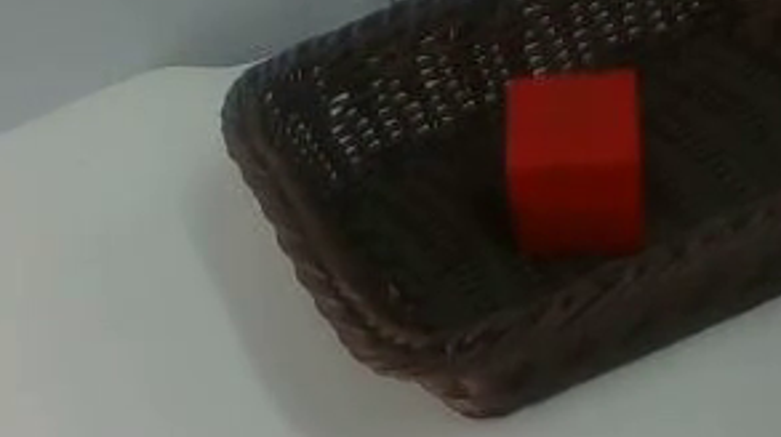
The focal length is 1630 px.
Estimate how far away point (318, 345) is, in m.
0.648
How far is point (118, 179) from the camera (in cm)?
73.9
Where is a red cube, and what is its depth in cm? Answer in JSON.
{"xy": [579, 163], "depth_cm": 59.7}
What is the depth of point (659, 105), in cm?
69.1
